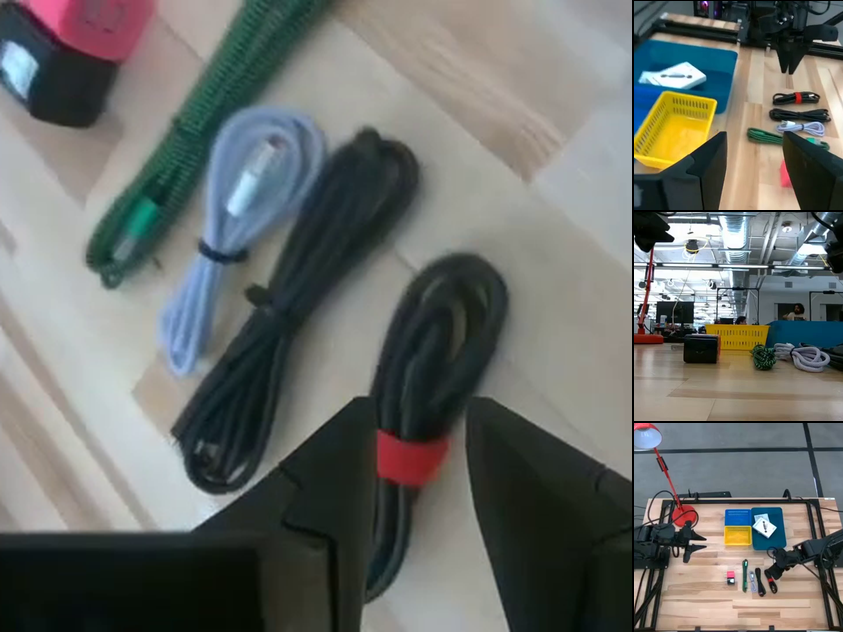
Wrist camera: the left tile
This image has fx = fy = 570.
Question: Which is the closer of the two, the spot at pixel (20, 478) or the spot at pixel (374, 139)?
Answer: the spot at pixel (374, 139)

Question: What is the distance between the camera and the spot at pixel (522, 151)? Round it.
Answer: 7 in

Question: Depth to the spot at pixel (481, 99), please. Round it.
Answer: 7 in

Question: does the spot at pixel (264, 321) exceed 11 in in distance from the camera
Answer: no

